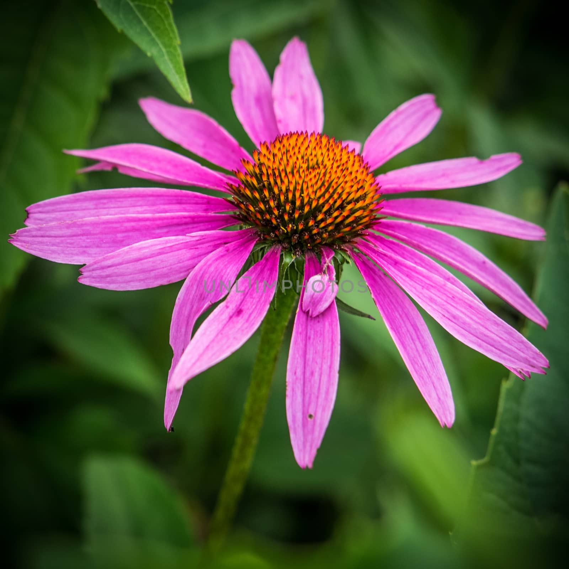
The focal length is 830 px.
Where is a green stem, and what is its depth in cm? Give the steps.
Location: (250, 417)
Edge pixels: (214, 551), (287, 292)
Span in pixels = √((287 - 214)² + (551 - 292)²) = 269 px
Physical span ≈ 5.6 cm
Distance = focal length × physical span / span in pixels = 830 × 5.6 / 269 = 17.3 cm
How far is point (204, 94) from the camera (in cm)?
26.1
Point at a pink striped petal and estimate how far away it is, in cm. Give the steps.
Location: (108, 234)
Edge pixels: (13, 244), (233, 218)
Span in pixels = √((233 - 13)² + (244 - 218)²) = 222 px
Physical span ≈ 4.2 cm
Distance = focal length × physical span / span in pixels = 830 × 4.2 / 222 = 15.7 cm
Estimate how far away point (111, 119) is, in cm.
24.9
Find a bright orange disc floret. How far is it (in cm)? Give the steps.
Location: (307, 193)
Edge pixels: (229, 185), (381, 201)
Span in pixels = √((381 - 229)² + (201 - 185)²) = 153 px
Physical span ≈ 3.3 cm
Distance = focal length × physical span / span in pixels = 830 × 3.3 / 153 = 17.9 cm
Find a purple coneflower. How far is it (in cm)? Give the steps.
Location: (297, 225)
Edge pixels: (35, 205), (544, 317)
Span in pixels = √((544 - 35)² + (317 - 205)²) = 521 px
Physical span ≈ 10.9 cm
Distance = focal length × physical span / span in pixels = 830 × 10.9 / 521 = 17.4 cm
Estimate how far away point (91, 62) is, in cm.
19.3
